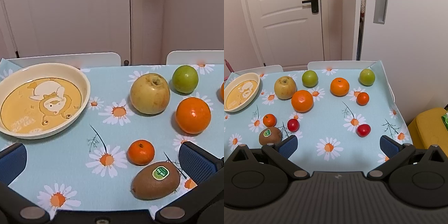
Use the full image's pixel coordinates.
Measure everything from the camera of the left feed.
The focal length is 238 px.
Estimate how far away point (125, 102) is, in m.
0.445
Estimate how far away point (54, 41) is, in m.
1.463
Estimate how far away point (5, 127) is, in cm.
40.4
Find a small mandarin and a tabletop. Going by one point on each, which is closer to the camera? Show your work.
Small mandarin: at (140, 151), depth ≈ 32.8 cm
Tabletop: at (74, 134), depth ≈ 39.4 cm
Compare the depths: 32.8 < 39.4
Answer: small mandarin
